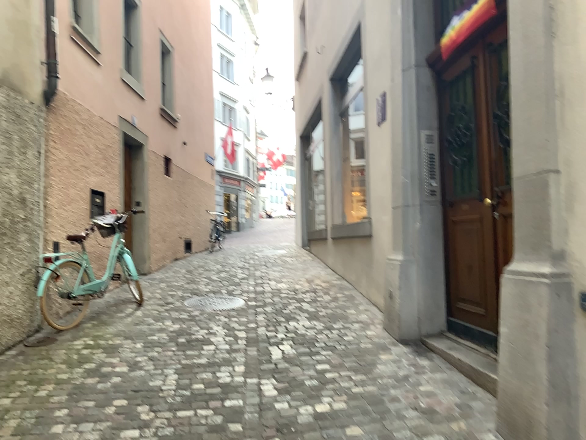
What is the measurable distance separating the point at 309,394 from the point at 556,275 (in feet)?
5.39

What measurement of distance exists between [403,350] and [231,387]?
1416mm

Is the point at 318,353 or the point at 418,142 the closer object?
the point at 318,353

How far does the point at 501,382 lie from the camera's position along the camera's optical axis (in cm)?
246

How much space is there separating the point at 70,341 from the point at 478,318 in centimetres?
334

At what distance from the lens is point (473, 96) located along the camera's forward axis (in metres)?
3.63

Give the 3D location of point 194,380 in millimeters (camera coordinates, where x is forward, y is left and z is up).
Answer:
(3342, 641, -1096)

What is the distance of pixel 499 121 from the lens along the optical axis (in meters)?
3.34

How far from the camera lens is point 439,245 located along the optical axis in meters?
4.12

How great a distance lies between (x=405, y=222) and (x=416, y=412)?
1.81m

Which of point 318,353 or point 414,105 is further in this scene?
point 414,105

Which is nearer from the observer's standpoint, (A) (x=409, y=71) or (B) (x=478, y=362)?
(B) (x=478, y=362)

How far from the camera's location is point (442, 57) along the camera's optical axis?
3.89 m

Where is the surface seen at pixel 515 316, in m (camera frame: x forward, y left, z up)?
(2.38, -1.11, -0.47)

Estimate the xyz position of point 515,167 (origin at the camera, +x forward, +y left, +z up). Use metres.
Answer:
(2.66, -1.23, 0.29)

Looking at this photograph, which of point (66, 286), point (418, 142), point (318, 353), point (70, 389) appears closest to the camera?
point (70, 389)

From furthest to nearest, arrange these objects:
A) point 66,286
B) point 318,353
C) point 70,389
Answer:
point 66,286 > point 318,353 > point 70,389

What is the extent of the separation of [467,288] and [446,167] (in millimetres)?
1005

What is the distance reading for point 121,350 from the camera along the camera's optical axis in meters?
3.96

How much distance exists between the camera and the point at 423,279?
4047mm

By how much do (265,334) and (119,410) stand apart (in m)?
1.72

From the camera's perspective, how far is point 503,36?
3285mm

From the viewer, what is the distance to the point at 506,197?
3229 millimetres
